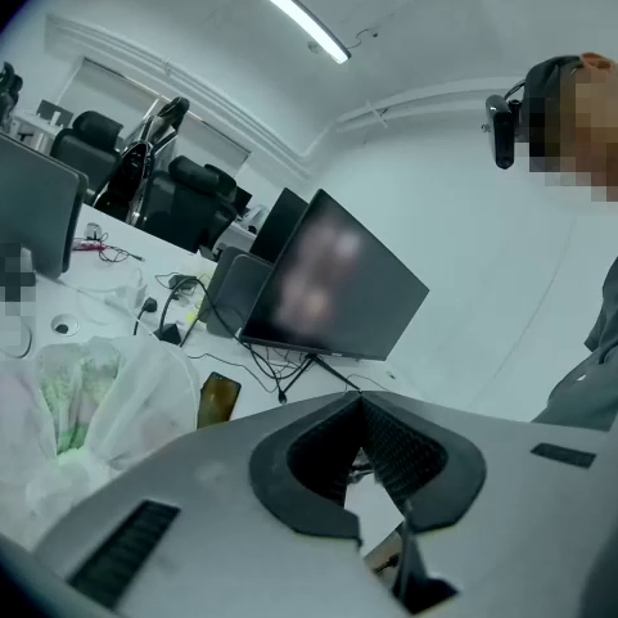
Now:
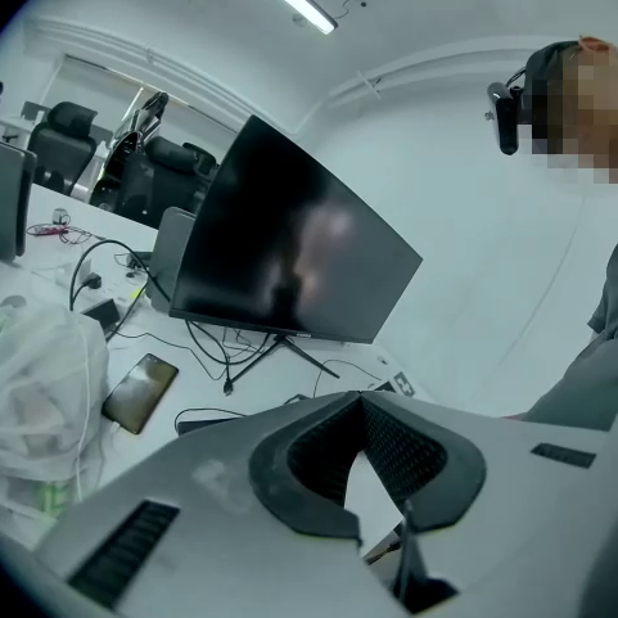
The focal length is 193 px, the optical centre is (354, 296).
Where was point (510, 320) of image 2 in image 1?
[502, 340]
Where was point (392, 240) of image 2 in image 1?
[407, 278]
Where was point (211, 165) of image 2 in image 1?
[231, 187]
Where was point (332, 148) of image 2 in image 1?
[338, 171]
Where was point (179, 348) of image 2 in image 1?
[235, 366]
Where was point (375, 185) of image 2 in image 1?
[382, 213]
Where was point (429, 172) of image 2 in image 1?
[432, 204]
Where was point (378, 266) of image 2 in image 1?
[396, 299]
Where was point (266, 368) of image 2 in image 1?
[305, 381]
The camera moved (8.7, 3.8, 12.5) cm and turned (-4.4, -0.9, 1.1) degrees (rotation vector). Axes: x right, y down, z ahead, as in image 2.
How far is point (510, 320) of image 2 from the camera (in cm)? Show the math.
Same point in image 1: (502, 340)
Lens distortion: too large to triangulate
Depth by eye: about 69.3 cm
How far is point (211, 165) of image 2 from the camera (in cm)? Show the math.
Same point in image 1: (231, 187)
Lens distortion: too large to triangulate
Depth by eye: about 101.3 cm
